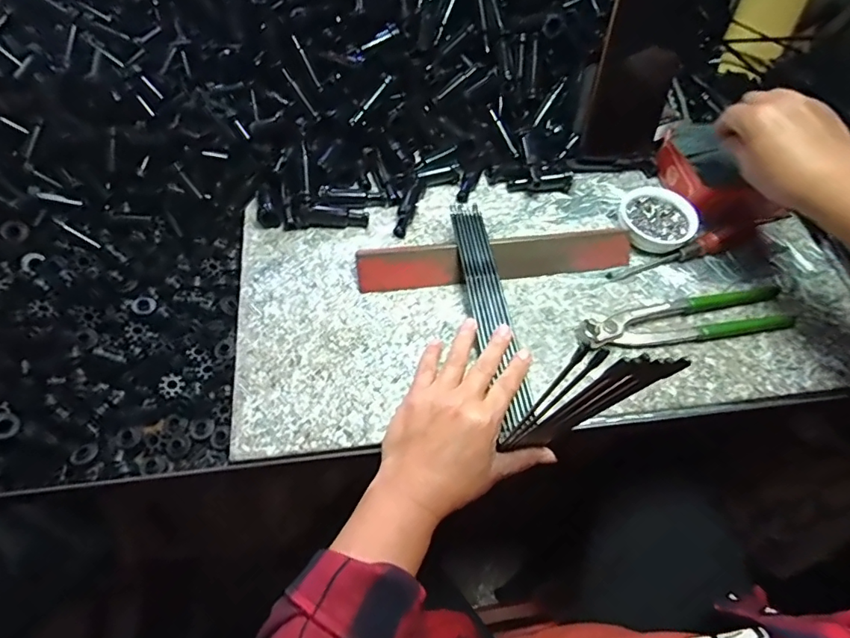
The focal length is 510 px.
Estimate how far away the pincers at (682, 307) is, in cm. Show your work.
Edges: (576, 330), (776, 297)
Real span ≈ 18.1 cm
Span in pixels = √((776 - 576)² + (330 - 297)²) = 203 px
Distance = focal length × real span / span in pixels = 510 × 18.1 / 203 = 45.5 cm
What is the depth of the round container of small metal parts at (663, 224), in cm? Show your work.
Edges: (618, 219), (699, 219)
Real span ≈ 8.1 cm
Span in pixels = 699 - 618 = 81 px
Distance = focal length × real span / span in pixels = 510 × 8.1 / 81 = 51.0 cm
